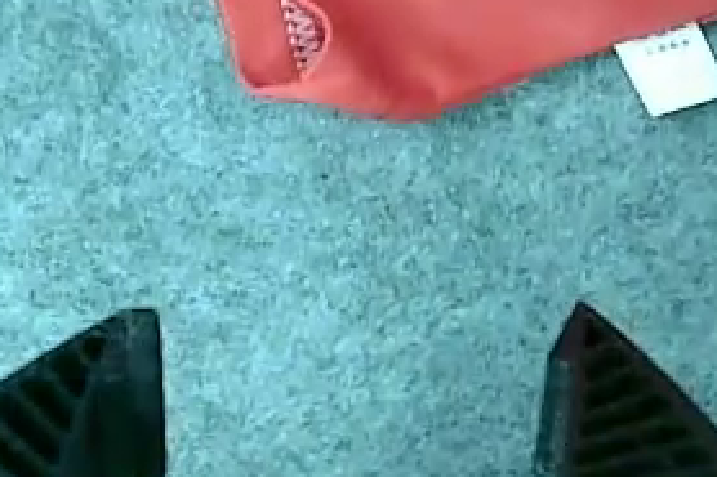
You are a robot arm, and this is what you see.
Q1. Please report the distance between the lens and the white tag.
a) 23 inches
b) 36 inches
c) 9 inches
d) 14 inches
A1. c

